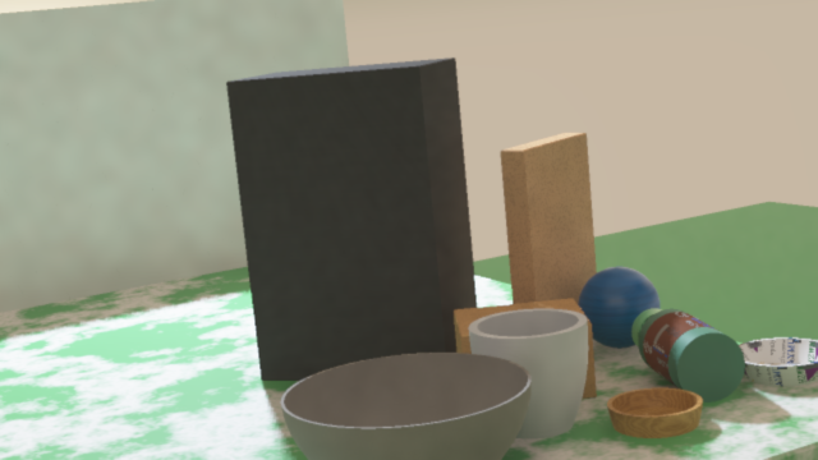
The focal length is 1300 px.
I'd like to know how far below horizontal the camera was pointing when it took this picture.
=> about 10°
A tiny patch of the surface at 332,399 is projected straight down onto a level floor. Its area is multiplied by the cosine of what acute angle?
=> about 69°
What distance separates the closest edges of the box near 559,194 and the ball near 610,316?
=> about 0.2in
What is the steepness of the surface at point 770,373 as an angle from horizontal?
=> about 59°
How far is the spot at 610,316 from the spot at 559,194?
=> about 3.6in
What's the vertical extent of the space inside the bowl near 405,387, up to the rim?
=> about 1.9in
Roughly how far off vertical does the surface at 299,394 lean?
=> about 8°
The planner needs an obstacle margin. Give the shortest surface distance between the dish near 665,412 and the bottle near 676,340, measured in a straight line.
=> about 0.3in
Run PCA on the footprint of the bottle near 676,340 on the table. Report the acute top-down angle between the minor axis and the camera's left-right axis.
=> about 9°
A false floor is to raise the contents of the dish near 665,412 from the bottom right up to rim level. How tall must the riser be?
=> about 0.4in
